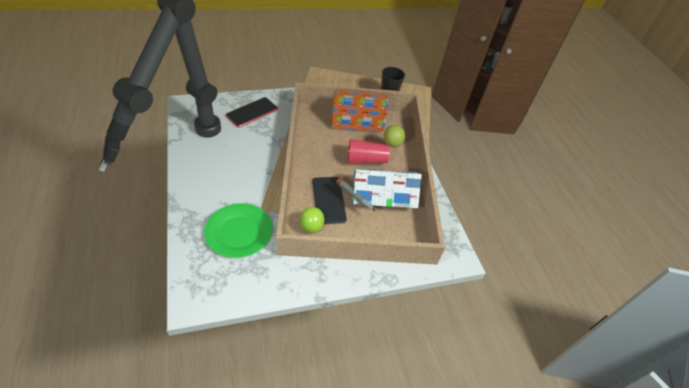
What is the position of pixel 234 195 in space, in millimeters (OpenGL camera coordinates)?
(-294, -3, -1206)

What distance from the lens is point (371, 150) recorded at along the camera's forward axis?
4.181 feet

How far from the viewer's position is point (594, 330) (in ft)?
5.304

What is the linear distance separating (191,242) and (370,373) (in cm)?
110.9

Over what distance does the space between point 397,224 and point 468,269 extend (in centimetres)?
21.2

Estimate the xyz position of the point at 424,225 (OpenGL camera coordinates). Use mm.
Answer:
(212, -85, -1198)

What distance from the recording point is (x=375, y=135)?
55.59 inches

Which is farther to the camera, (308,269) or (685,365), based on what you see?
(685,365)

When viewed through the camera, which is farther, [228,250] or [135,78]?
[228,250]

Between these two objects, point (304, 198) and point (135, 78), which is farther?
point (304, 198)

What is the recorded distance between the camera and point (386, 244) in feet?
3.476

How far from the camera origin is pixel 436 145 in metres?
2.838

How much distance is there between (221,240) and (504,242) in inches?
68.24

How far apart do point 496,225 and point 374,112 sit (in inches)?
54.51

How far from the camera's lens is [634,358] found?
1.702 m

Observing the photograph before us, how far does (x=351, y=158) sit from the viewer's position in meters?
1.272

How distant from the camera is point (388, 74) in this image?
1496 mm
